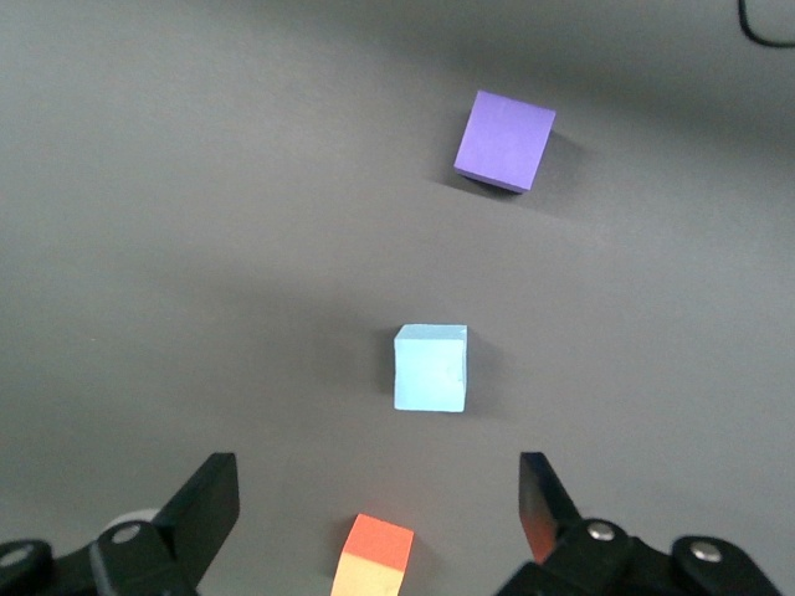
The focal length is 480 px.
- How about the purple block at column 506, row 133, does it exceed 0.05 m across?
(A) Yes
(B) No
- A
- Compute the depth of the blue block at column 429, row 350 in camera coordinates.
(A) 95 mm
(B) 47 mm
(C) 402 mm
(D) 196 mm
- C
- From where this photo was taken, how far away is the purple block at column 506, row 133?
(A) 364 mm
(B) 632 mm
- A
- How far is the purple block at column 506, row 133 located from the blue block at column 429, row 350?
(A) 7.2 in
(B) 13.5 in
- A
